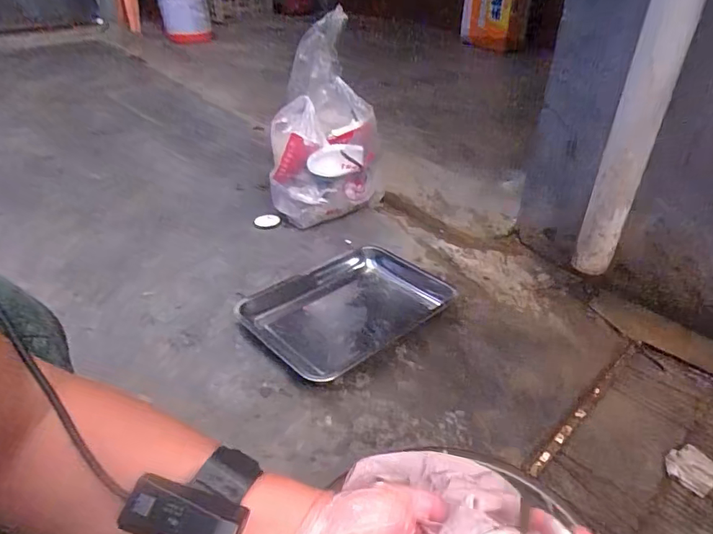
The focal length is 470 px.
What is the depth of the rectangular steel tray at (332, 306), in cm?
95.6
